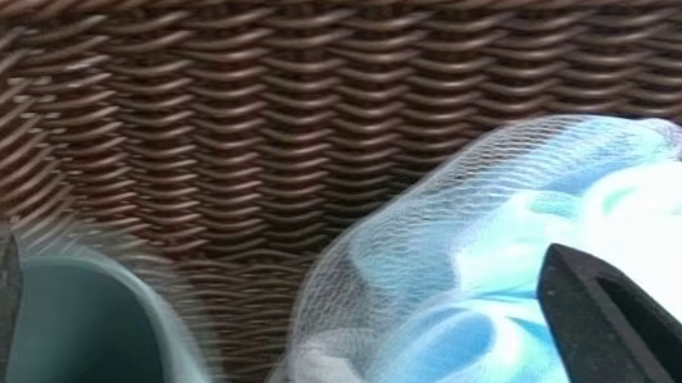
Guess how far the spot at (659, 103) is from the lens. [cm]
26.2
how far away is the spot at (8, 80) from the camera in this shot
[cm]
20.9
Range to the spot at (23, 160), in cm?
22.8
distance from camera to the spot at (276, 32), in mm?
218
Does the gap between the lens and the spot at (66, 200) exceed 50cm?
no
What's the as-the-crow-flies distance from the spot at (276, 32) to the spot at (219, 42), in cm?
1.5
